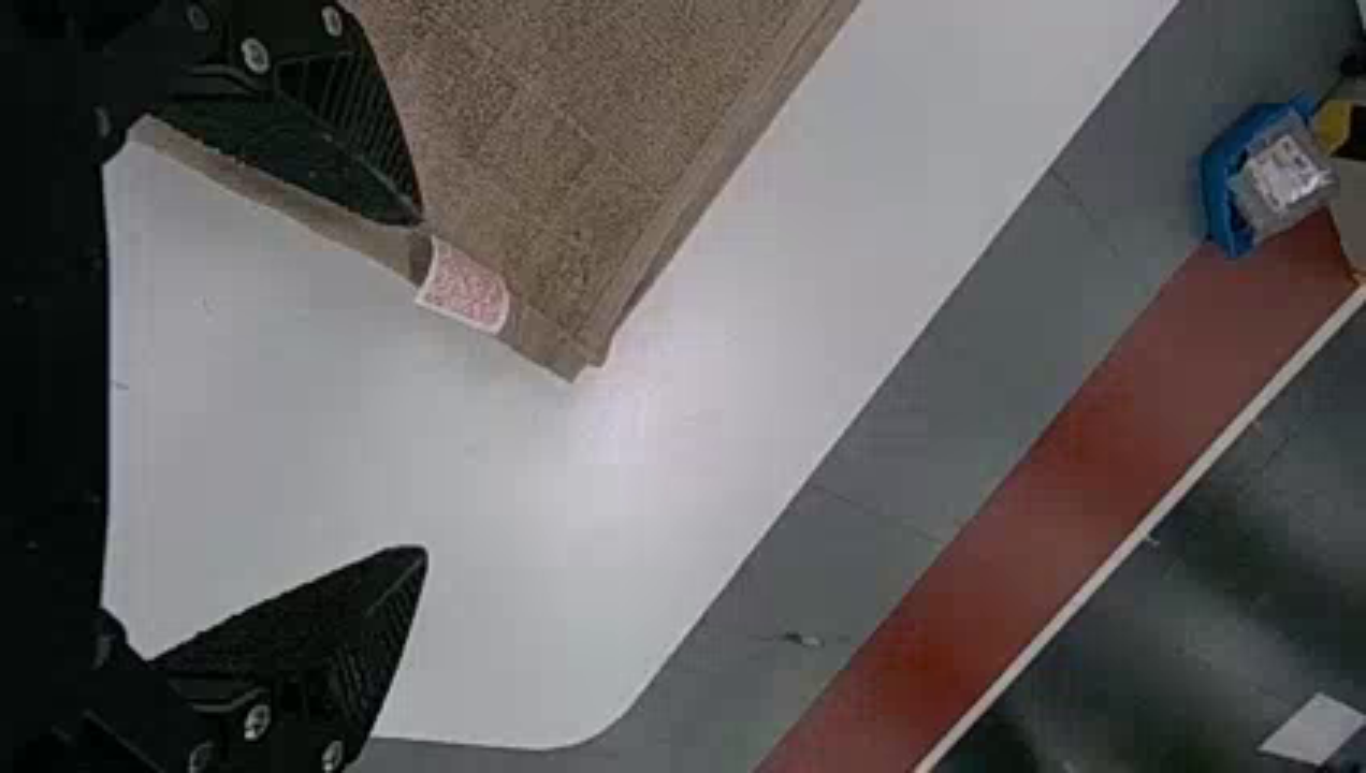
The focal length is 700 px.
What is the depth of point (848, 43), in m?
0.255
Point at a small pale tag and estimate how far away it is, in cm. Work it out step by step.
Location: (462, 294)
Edges: (455, 316), (476, 262)
Apparent size = √((476 - 455)² + (316 - 262)²) = 58 px
True size ≈ 1.8 cm
Depth = focal length × true size / apparent size = 700 × 1.8 / 58 = 21.7 cm
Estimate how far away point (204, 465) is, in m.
0.237
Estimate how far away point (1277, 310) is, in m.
2.055
